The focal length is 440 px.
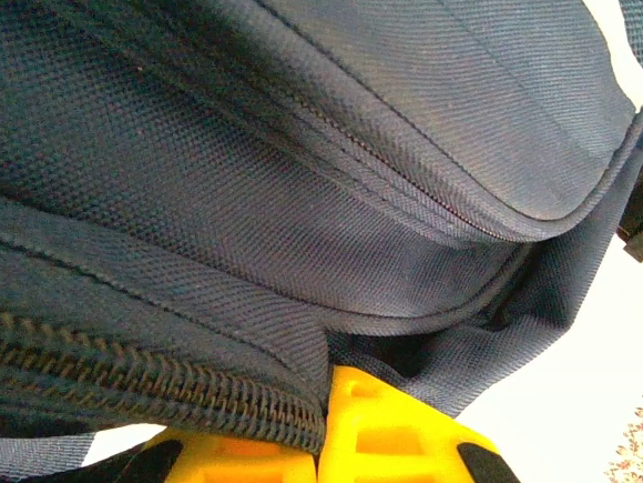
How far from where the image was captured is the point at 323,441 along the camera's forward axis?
0.07 metres

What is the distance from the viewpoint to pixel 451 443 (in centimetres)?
6.5

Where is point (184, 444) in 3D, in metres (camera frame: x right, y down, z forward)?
(-0.020, 0.030, 0.063)

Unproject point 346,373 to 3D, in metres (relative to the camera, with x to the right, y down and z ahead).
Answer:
(0.005, 0.027, 0.088)

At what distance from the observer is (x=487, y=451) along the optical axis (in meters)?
0.06

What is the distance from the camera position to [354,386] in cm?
8.3

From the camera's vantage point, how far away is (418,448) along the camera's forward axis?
2.66 inches

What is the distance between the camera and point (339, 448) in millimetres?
63

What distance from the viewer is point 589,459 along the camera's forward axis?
2.055ft

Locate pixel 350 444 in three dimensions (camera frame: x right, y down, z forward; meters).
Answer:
(0.004, 0.030, 0.065)

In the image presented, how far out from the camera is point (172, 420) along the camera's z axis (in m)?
0.06

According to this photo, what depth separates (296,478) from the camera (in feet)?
0.18
